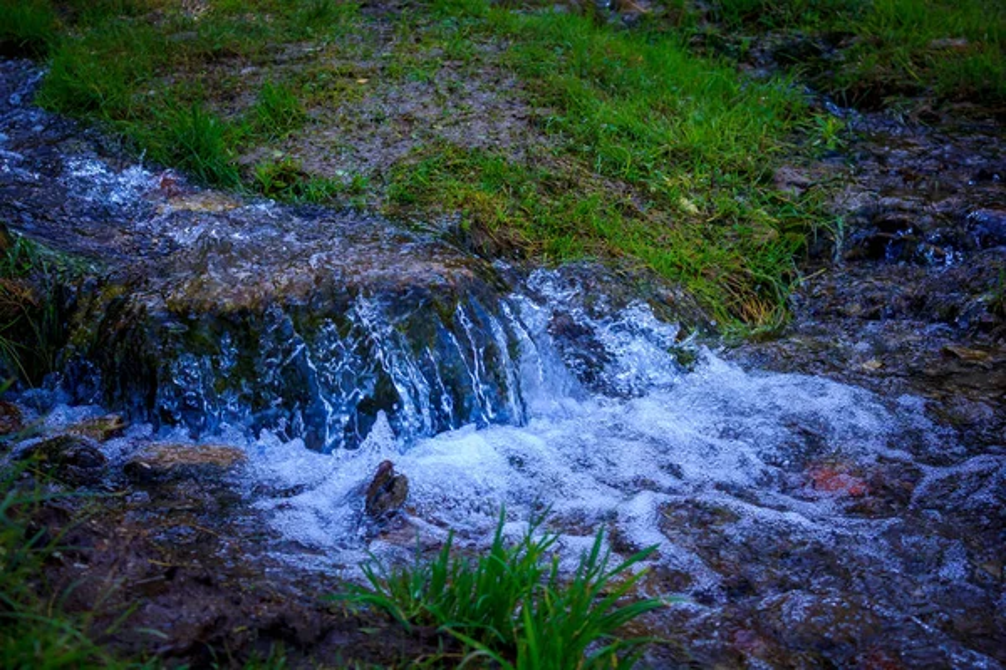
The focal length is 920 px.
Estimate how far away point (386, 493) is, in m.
3.260
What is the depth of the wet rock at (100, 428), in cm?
363.1
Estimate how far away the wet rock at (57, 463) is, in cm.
326.4
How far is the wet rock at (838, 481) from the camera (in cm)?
352.3
